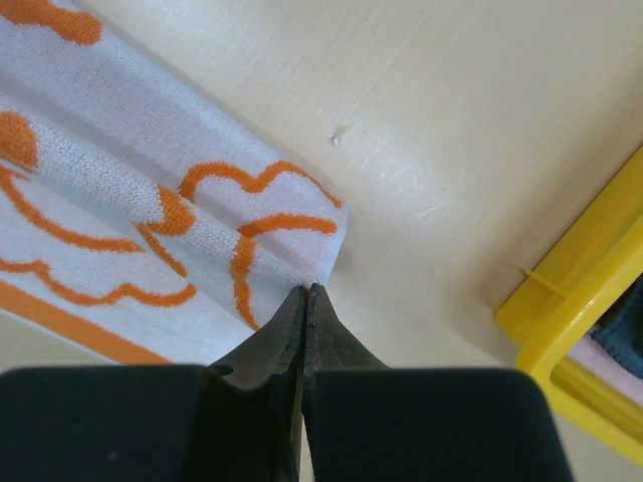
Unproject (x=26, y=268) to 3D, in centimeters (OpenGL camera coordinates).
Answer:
(-15.2, -1.3, -20.1)

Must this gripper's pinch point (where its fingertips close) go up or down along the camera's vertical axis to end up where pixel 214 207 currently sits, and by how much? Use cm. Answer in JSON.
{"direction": "up", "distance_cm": 3.7}

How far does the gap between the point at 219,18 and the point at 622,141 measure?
22.6 centimetres

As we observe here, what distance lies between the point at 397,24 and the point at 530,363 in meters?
0.171

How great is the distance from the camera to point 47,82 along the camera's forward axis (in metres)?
0.173

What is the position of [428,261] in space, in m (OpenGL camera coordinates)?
(0.061, -0.010, -0.231)

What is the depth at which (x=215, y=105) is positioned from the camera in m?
0.189

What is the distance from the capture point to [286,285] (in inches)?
6.13

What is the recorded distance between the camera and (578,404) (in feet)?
0.641

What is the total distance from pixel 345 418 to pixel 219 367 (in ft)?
0.169

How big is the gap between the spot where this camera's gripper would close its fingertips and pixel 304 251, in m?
0.052

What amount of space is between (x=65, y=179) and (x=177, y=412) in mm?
154

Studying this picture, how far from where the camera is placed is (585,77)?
0.209 metres

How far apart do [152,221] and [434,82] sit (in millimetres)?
150

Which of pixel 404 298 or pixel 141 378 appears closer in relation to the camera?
pixel 141 378

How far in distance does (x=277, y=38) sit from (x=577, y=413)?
23.4cm

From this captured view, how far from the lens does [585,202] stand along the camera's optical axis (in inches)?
9.10

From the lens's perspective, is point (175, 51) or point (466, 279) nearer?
point (175, 51)

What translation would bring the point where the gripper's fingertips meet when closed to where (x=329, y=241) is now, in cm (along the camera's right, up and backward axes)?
(0.8, 2.0, -5.3)

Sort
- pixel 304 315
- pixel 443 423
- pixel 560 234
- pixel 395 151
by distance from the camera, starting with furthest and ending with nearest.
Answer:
pixel 560 234 > pixel 395 151 > pixel 304 315 > pixel 443 423

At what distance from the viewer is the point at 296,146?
201 millimetres

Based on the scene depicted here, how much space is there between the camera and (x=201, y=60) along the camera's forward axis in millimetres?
183

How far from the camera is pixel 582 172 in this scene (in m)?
0.225

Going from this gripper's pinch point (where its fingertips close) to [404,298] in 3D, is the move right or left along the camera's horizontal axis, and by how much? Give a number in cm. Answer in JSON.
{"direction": "right", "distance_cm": 5.3}

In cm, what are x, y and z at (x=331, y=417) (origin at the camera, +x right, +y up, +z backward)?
(0.1, -1.4, -3.1)

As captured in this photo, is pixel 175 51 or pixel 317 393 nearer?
pixel 317 393

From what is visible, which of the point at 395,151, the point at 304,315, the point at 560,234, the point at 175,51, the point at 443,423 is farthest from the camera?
the point at 560,234
